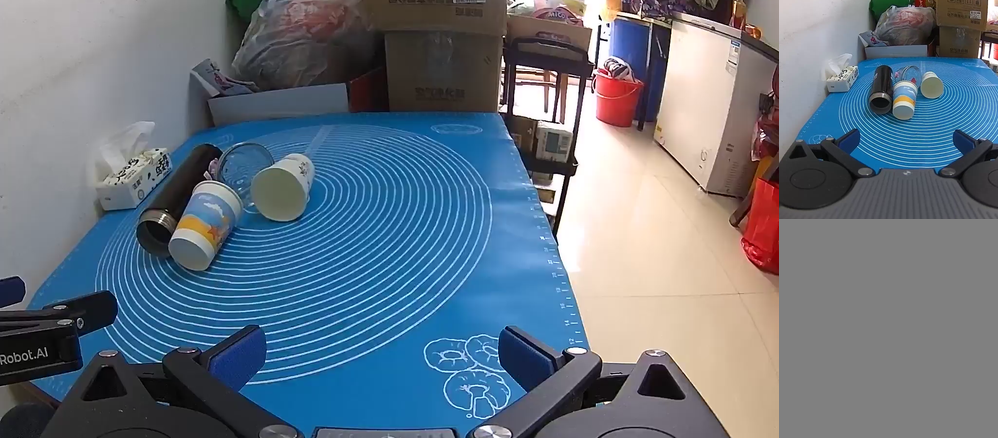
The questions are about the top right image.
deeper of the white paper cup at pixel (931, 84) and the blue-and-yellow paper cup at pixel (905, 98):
the white paper cup
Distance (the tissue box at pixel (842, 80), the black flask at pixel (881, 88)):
18 cm
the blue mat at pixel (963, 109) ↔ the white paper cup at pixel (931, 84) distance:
11 cm
